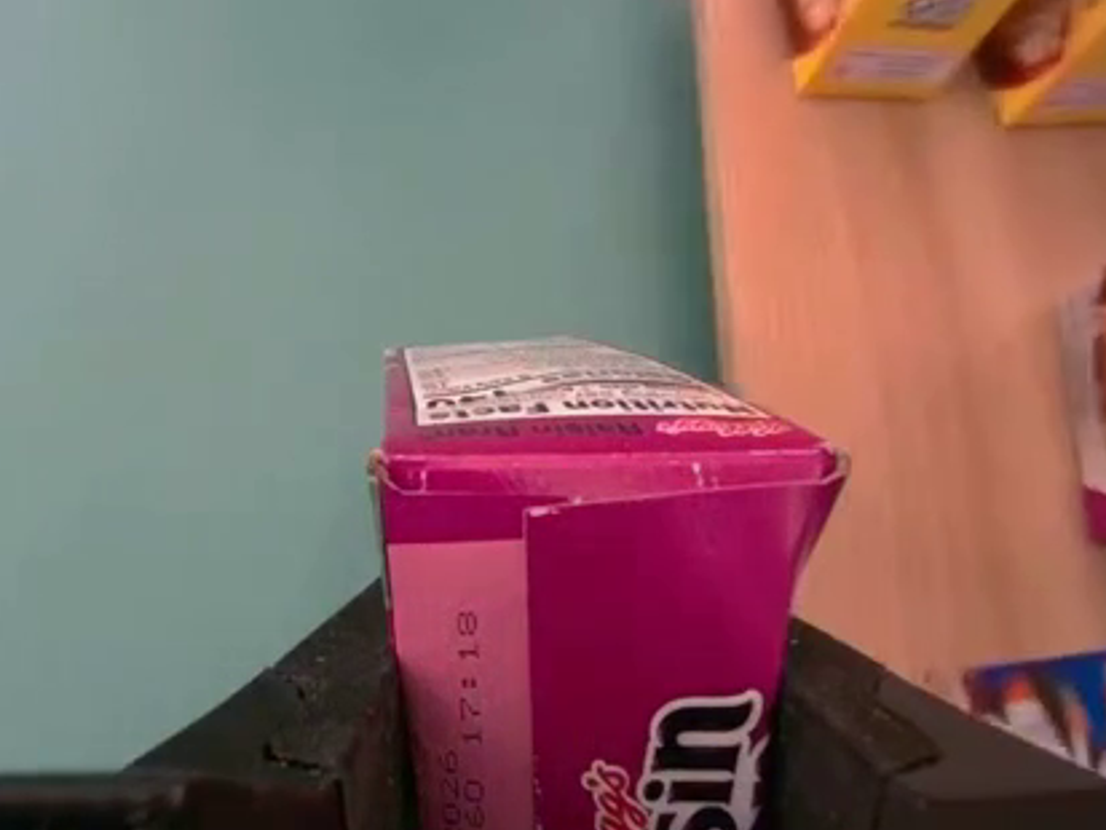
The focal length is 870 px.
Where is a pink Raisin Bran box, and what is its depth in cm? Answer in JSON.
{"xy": [606, 502], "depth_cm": 7.0}
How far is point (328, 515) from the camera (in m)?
0.252
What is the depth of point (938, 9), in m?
0.228
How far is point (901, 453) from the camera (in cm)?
22.3
